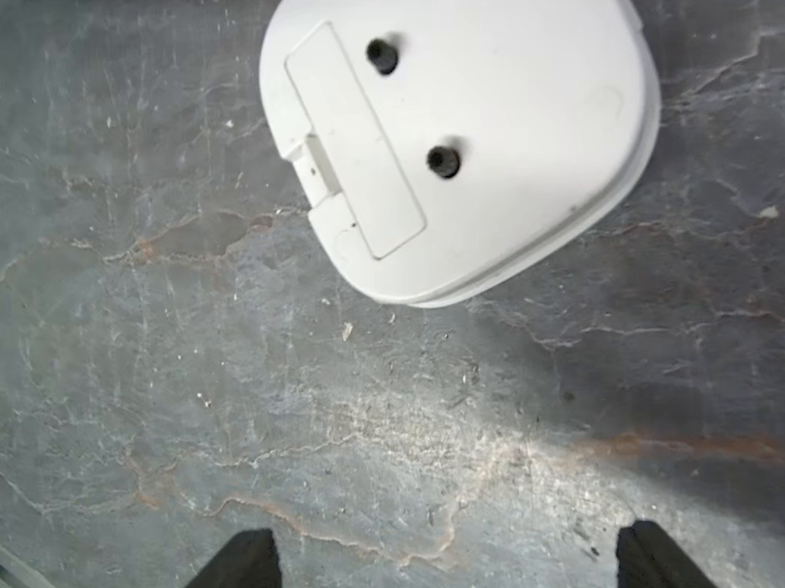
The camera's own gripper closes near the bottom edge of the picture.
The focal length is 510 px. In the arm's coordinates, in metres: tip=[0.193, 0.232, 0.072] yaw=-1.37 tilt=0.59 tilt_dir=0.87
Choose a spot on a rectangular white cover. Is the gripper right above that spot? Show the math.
Rectangular white cover: at (355, 142)
Going straight down, the gripper lands at: (532, 453)
Gap right in the picture ≈ -0.038 m
Gap up in the picture ≈ 0.083 m
Picture right, in the arm's axes = (cos(yaw), sin(yaw)) = (cos(-1.37), sin(-1.37)) = (0.199, -0.980)
Picture up, in the arm's axes = (-sin(yaw), cos(yaw)) = (0.980, 0.199)
Move = gap right × picture right + gap up × picture up = -0.038 × (0.199, -0.980) + 0.083 × (0.980, 0.199) = (0.074, 0.054) m
Target = tip + move = (0.193, 0.232) + (0.074, 0.054) = (0.267, 0.286) m
Distance to move = √(0.074² + 0.054²) = 0.092 m
Lined up (within 0.02 m)? 0.092 ≥ 0.02, so no
